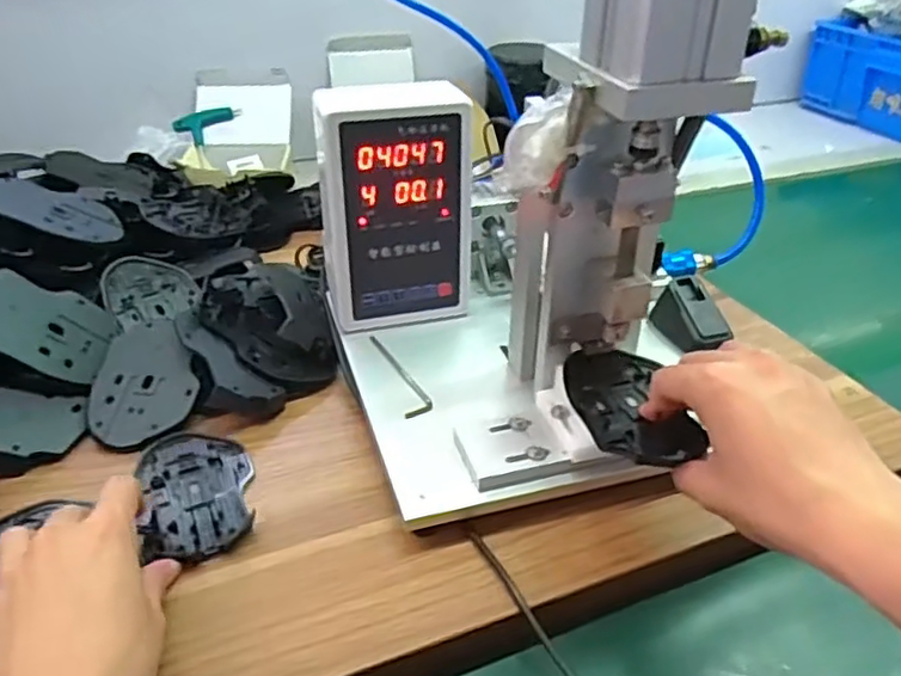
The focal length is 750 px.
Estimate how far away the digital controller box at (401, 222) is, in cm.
57.5
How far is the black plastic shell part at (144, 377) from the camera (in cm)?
54.8
